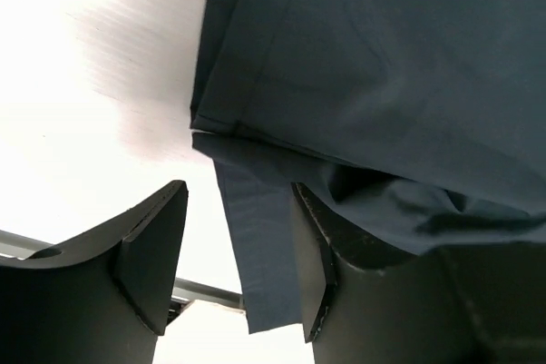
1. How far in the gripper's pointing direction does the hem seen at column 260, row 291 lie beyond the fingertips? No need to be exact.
1 inch
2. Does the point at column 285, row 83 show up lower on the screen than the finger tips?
no
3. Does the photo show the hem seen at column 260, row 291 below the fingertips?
yes
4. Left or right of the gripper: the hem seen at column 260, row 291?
right
